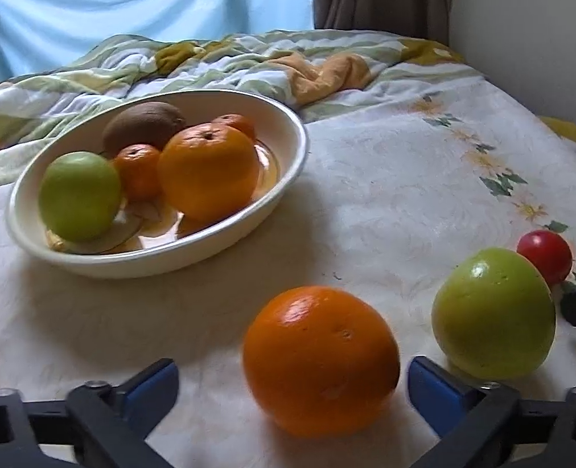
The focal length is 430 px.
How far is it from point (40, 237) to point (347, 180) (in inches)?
7.62

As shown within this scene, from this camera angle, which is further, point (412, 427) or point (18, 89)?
point (18, 89)

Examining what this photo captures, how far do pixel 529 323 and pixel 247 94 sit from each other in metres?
0.244

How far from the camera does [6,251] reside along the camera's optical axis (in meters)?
0.237

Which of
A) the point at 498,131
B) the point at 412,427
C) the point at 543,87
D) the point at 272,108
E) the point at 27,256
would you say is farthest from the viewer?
the point at 543,87

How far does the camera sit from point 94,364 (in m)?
0.174

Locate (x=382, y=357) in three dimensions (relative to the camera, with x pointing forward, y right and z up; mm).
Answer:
(133, 31, -40)

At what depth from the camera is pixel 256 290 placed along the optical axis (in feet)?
0.670

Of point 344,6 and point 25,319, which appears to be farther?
point 344,6

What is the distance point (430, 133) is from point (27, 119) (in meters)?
0.804

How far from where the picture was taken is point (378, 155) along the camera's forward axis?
291 mm

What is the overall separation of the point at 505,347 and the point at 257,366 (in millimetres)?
89

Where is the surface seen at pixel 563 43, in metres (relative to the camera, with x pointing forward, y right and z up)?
(0.718, 0.594, 0.431)

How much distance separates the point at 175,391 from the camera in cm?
12.8

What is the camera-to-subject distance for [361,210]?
246mm

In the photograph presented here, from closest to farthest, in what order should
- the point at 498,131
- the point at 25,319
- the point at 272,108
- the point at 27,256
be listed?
the point at 25,319
the point at 27,256
the point at 272,108
the point at 498,131

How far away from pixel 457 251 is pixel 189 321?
14.4cm

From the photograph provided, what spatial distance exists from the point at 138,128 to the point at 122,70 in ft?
2.683

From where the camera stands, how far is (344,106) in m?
0.779

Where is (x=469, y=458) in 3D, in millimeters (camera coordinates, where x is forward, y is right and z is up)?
(65, 33, -40)

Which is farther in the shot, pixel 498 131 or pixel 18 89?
pixel 18 89

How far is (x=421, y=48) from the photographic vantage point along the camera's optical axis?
98.9cm

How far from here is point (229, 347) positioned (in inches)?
7.10
